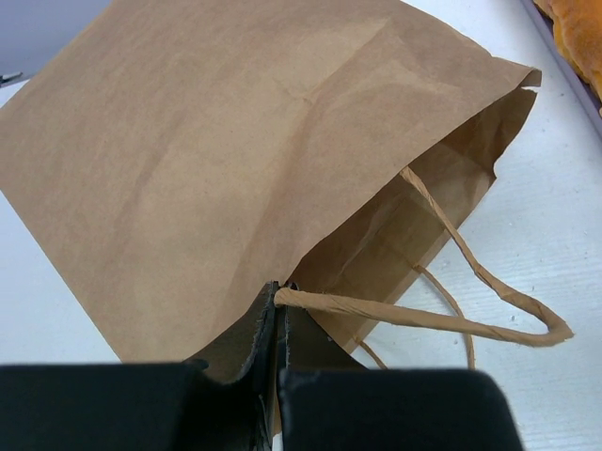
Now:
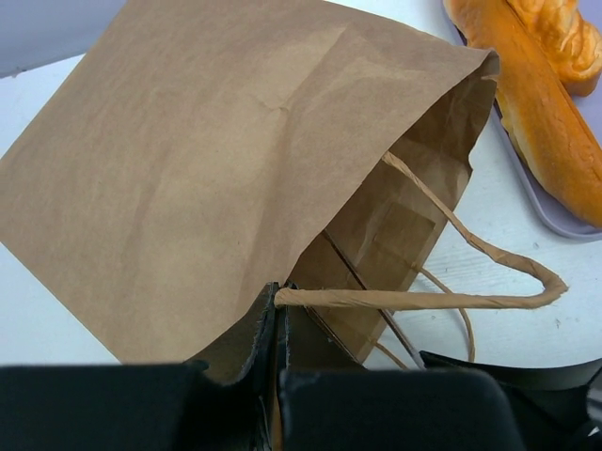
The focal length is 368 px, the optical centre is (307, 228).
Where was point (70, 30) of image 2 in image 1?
hidden
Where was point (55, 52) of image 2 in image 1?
hidden
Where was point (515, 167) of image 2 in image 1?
out of view
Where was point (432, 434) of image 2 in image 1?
on the gripper
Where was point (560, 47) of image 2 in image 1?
out of view
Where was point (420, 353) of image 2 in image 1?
hidden
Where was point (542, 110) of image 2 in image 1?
out of view
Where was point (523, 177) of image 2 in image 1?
out of view
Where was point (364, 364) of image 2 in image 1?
on the gripper
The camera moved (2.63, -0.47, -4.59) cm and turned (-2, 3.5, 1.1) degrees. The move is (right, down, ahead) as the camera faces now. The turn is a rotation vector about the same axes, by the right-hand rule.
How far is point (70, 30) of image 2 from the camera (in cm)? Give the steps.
In image 1: hidden, so can't triangulate
Depth ≈ 47.4 cm
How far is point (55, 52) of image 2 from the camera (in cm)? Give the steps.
In image 1: hidden, so can't triangulate
Depth ≈ 49.7 cm
